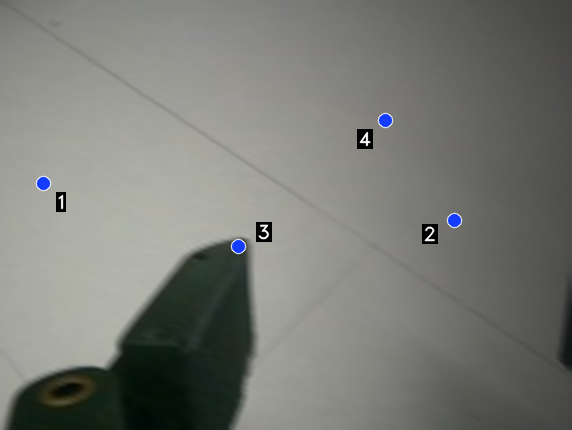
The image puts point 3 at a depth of 9.9 cm.
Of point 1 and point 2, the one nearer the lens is point 2.
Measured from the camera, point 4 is 19.4 cm away.
